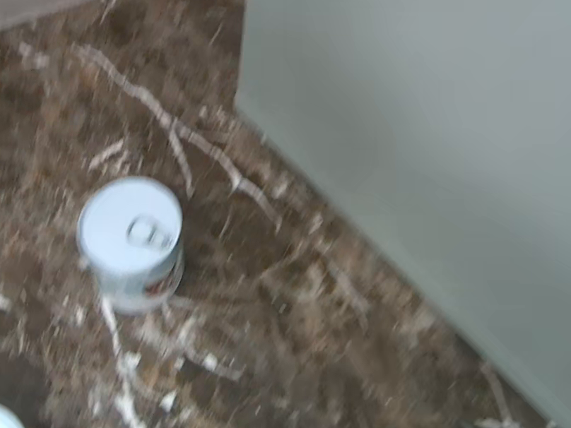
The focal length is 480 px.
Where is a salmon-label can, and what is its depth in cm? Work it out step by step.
Pixel: (133, 212)
Edge pixels: (79, 247), (181, 244)
Size in pixels = √((181 - 79)² + (247 - 244)²) = 102 px
Physical size ≈ 7.2 cm
Depth = focal length · physical size / size in pixels = 480 · 7.2 / 102 = 33.9 cm
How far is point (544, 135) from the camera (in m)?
0.25
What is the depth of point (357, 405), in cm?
34.1
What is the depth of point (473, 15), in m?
0.25
